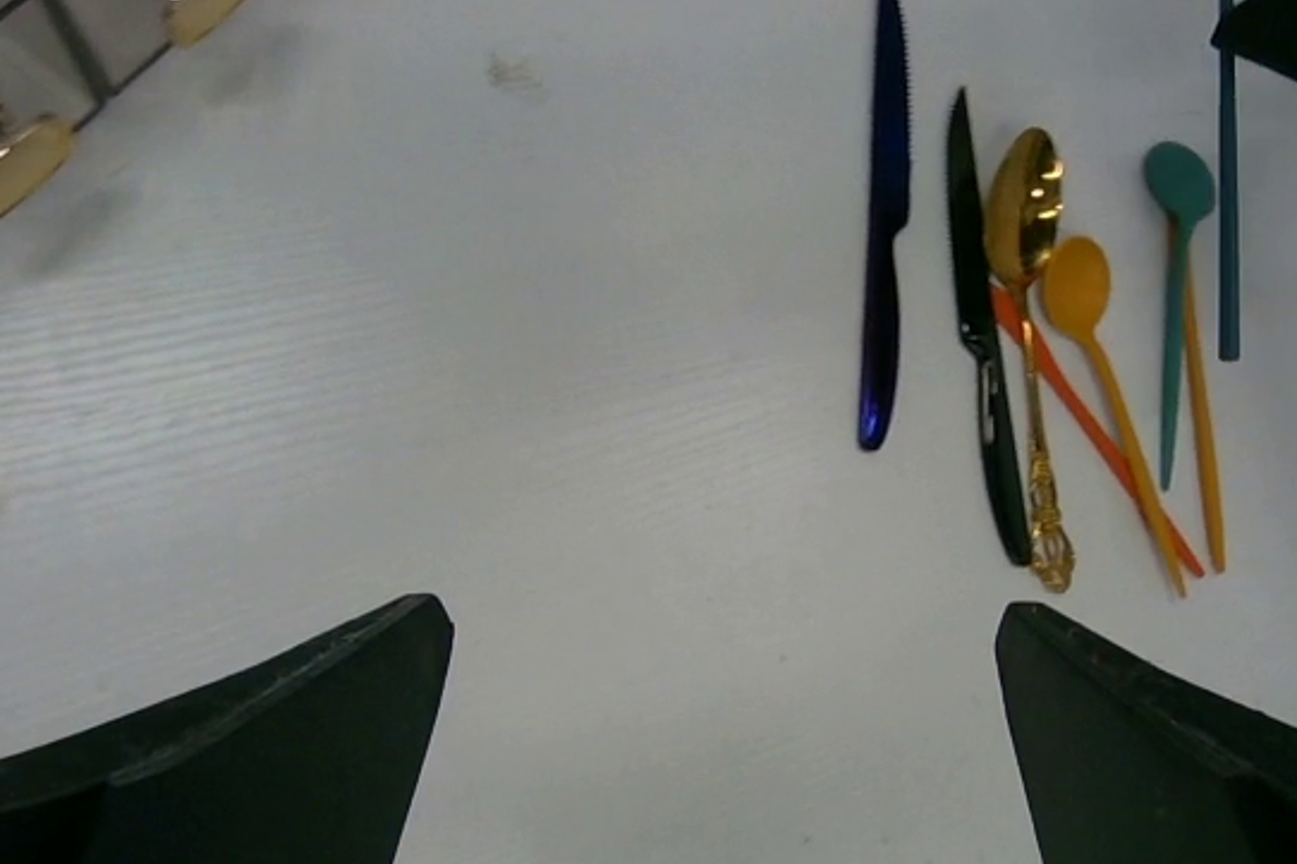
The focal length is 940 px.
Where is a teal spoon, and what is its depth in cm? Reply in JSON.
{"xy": [1178, 175], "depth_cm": 45.3}
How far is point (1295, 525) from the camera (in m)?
0.479
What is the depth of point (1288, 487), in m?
0.479
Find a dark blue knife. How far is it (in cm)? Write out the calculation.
Location: (891, 68)
Opposite edges: (877, 449), (897, 4)
Span in the image = √((897 − 877)² + (449 − 4)²) = 445 px
Real span ≈ 19.7 cm
Depth = focal length × real span ÷ span in the image = 940 × 19.7 ÷ 445 = 41.6 cm
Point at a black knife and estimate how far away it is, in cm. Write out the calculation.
Location: (965, 204)
Opposite edges: (949, 122), (1013, 560)
Span in the image = √((1013 − 949)² + (560 − 122)²) = 443 px
Real span ≈ 19.6 cm
Depth = focal length × real span ÷ span in the image = 940 × 19.6 ÷ 443 = 41.6 cm
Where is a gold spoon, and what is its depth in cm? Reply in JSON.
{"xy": [1023, 209], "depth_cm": 40.0}
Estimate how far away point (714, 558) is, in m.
0.362
